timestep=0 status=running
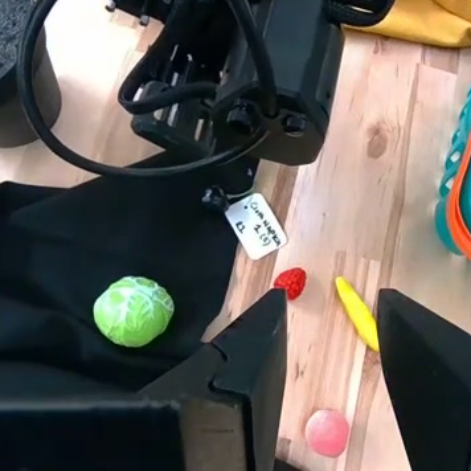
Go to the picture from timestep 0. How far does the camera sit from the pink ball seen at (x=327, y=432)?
Estimated at 31.5 cm.
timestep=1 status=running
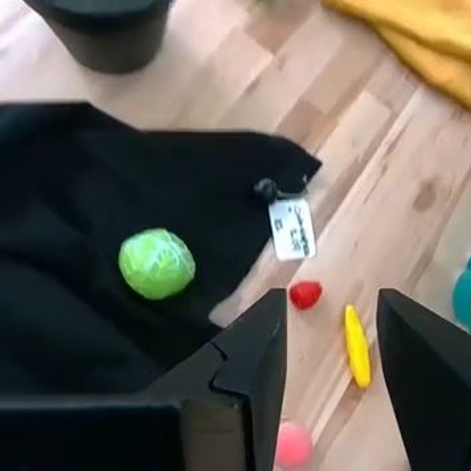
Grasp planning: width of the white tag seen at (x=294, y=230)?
It measures about 3.5 cm.
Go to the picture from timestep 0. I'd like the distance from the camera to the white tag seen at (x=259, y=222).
36.1 cm.
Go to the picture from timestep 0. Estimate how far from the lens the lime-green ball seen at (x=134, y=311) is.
I'd estimate 29.0 cm.
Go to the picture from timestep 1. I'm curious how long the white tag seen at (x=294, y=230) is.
It measures roughly 5.3 cm.
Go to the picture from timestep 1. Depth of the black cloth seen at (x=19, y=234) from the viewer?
Approximately 28.3 cm.
